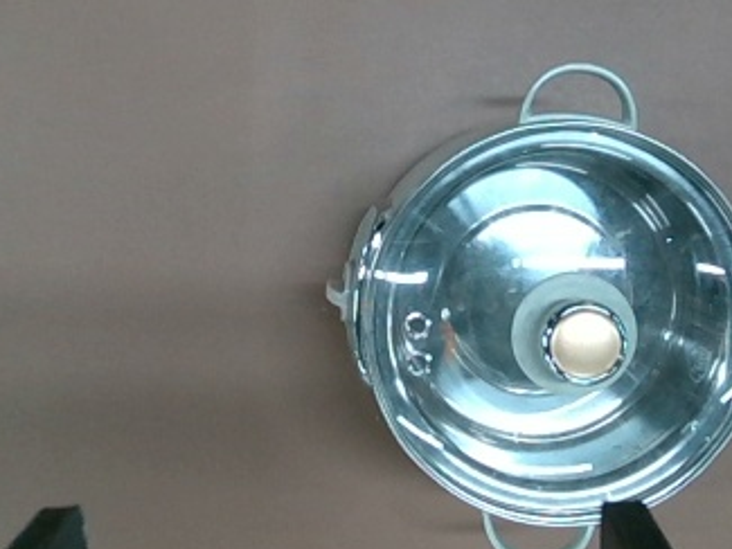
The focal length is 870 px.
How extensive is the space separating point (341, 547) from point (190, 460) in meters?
0.13

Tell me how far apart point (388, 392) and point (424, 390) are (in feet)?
0.14

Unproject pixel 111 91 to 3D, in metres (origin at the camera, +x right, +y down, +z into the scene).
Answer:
(-0.186, -0.135, 0.636)

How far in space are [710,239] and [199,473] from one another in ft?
1.32

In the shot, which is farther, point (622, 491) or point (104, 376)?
point (104, 376)

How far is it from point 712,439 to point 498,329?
0.488 feet

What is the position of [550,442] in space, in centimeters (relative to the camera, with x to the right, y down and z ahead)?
(12.6, 11.3, 59.7)

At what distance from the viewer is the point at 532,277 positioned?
0.59 m

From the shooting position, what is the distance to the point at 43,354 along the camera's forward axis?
2.167ft

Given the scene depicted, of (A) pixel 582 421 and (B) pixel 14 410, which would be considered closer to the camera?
(A) pixel 582 421

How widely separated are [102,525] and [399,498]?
0.732 ft

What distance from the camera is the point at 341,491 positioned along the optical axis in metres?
0.67

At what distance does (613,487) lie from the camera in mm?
550

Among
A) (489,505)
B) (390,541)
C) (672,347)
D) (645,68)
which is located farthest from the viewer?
(390,541)

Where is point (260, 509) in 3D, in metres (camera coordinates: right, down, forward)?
(-0.078, 0.175, 0.672)

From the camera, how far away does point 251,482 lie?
0.67 metres

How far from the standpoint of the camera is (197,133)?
639mm

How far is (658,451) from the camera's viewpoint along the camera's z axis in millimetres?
554

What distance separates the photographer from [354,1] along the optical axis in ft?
2.05

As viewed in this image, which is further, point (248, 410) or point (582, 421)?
point (248, 410)

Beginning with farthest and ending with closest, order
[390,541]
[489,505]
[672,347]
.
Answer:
[390,541] > [672,347] > [489,505]

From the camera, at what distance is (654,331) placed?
588 mm

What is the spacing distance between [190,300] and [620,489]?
0.33 metres
